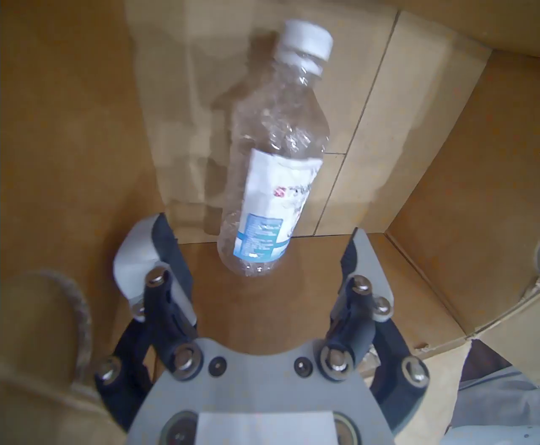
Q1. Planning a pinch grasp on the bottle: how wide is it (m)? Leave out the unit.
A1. 0.059

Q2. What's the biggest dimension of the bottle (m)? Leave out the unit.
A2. 0.176

